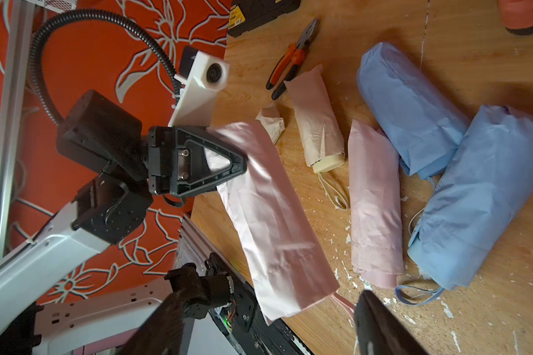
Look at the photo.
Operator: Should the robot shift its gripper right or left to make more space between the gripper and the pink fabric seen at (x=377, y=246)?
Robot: Left
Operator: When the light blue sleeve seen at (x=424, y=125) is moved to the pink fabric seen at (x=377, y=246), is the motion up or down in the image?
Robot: Down
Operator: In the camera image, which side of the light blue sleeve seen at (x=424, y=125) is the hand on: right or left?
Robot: Left
